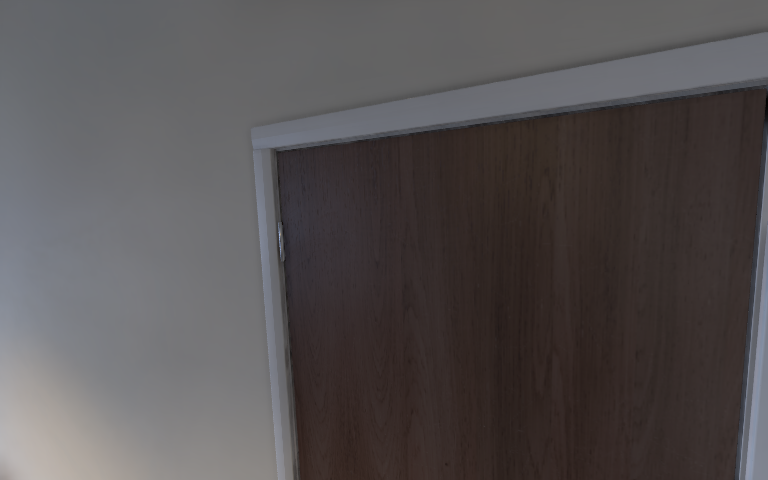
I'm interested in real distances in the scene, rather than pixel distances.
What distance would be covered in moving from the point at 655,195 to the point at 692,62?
0.166 m

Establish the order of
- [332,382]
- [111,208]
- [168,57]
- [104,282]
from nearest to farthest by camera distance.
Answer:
[332,382] < [168,57] < [111,208] < [104,282]

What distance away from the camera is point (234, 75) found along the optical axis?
0.778 meters

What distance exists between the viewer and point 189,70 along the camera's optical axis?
0.843 metres

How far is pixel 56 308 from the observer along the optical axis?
134.3 centimetres

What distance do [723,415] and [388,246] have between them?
21.37 inches

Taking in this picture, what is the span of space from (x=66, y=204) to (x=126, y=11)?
2.365 ft

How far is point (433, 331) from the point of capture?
2.067 ft

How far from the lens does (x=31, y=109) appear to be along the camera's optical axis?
1.246 m

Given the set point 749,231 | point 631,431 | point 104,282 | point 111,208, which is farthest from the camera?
point 104,282

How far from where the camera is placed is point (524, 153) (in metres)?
0.527

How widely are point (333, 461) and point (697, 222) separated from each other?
0.828 meters

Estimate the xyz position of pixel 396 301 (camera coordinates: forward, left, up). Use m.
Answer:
(0.658, -0.025, -0.121)

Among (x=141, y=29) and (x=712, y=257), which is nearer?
(x=712, y=257)

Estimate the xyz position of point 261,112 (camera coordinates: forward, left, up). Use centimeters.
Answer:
(75.4, 27.6, 28.7)

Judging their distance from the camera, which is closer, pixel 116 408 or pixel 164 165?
pixel 164 165

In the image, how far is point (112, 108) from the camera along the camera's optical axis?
1012mm

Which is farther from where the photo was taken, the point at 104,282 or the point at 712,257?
the point at 104,282

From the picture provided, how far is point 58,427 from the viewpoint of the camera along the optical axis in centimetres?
146.9

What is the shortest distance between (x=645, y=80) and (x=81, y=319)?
69.48 inches

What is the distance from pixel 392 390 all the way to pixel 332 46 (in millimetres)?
697

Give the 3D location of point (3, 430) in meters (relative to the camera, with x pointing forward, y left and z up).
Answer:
(1.807, 2.053, -1.028)

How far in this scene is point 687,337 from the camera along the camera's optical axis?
46.3cm
